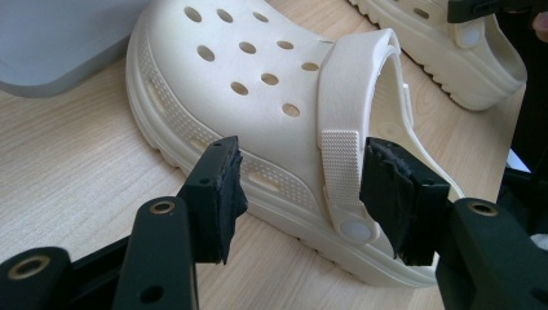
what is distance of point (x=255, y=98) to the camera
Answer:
13.9 cm
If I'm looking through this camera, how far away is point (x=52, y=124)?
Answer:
15.7 cm
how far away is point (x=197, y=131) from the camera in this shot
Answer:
14.4 cm
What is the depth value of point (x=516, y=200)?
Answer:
33.3 cm
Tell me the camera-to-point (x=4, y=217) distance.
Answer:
13.5 cm
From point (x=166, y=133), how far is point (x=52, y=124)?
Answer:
6.5 cm
